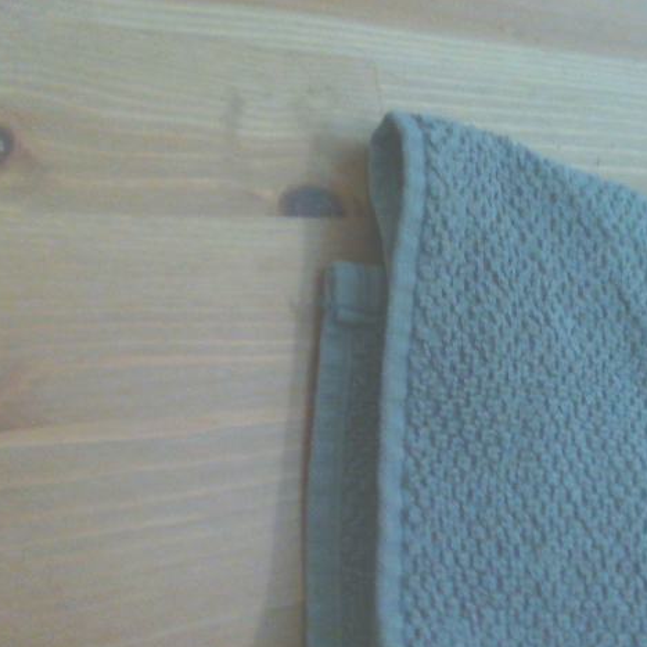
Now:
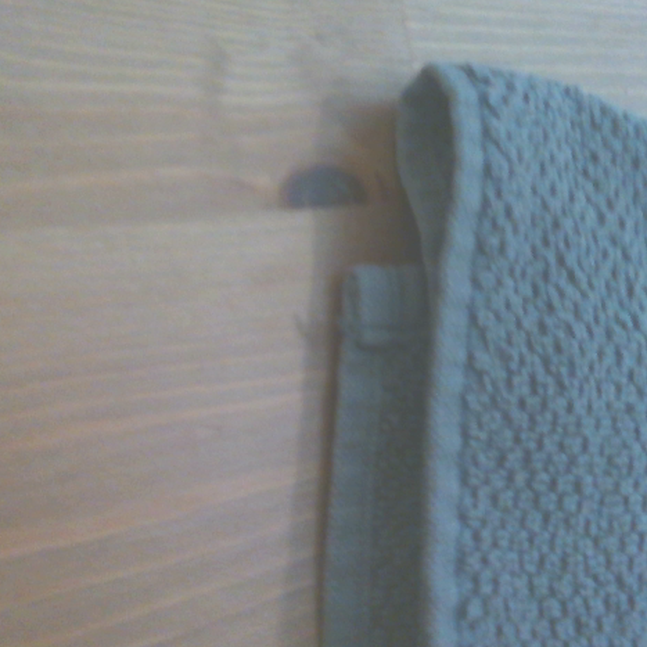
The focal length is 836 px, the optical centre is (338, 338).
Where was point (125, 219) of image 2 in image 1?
[167, 214]
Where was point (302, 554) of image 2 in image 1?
[293, 472]
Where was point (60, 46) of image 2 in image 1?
[125, 90]
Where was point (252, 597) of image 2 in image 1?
[254, 499]
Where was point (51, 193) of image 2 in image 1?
[116, 192]
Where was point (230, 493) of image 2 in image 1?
[239, 420]
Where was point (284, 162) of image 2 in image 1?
[285, 181]
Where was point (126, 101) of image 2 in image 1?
[170, 131]
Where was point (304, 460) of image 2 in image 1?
[295, 402]
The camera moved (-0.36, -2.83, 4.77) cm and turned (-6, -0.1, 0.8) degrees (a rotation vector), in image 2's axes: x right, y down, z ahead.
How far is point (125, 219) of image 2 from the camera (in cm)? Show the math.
Match in image 1: (167, 214)
Lens distortion: small
Corrected for the turn = (167, 214) rotated by (6, 0.1, -0.8) degrees = (163, 125)
Parallax in y = 125 - 219 = -94 px
Pixels from centre = 125 - 338 = -213 px
Depth = (focal length × move down - pixels from centre × move ahead) / parallax = (836 × (-2.83) - (-213) × 4.77) / (-94) = (-2365.88 - (-1016.01)) / (-94) = -1349.87 / (-94) = 14.4 cm
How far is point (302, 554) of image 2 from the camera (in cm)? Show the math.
Match in image 1: (293, 472)
Lens distortion: small
Corrected for the turn = (293, 472) rotated by (6, 0.1, -0.8) degrees = (296, 384)
Parallax in y = 384 - 554 = -170 px
Pixels from centre = 384 - 338 = 46 px
Depth = (focal length × move down - pixels from centre × move ahead) / parallax = (836 × (-2.83) - 46 × 4.77) / (-170) = (-2365.88 - 219.42) / (-170) = -2585.3 / (-170) = 15.2 cm
